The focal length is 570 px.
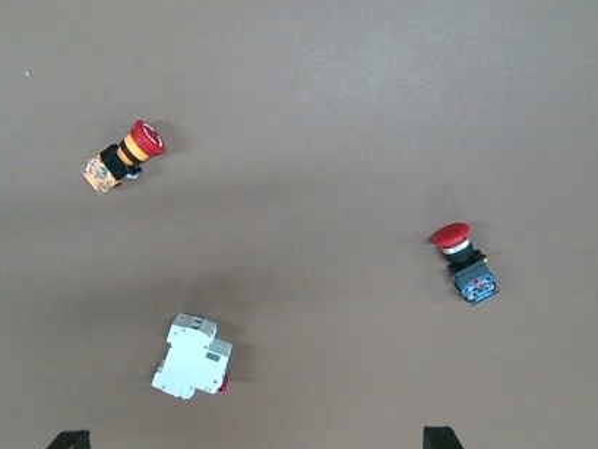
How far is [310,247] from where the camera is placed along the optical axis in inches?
23.16

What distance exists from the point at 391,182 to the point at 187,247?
0.220 metres

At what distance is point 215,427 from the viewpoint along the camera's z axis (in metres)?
0.628

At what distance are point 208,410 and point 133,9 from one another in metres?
0.425

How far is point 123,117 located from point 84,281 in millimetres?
179

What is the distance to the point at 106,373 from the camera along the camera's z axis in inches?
24.28

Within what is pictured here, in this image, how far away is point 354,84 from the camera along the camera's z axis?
1.827 feet

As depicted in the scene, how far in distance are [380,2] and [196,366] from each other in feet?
1.320

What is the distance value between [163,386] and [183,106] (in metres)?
0.287

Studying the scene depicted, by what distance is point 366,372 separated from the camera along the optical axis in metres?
0.614

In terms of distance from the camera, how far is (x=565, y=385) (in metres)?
0.615

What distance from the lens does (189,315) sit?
1.973 feet

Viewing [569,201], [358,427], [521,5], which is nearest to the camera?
[521,5]

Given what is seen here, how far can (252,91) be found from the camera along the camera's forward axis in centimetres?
55.9

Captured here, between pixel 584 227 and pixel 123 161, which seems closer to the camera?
pixel 123 161

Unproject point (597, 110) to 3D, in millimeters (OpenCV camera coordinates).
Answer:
(294, -113, 559)

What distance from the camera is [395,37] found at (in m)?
0.548

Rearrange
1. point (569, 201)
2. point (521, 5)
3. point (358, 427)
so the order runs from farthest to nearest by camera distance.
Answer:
point (358, 427), point (569, 201), point (521, 5)

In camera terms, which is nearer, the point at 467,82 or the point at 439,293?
the point at 467,82

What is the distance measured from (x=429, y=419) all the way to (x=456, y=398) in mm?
38

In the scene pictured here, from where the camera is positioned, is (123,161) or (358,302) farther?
(358,302)

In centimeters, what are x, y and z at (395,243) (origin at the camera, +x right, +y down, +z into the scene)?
(9.9, 2.0, 58.6)

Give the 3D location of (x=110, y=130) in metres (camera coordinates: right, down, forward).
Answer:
(-0.190, -0.094, 0.567)
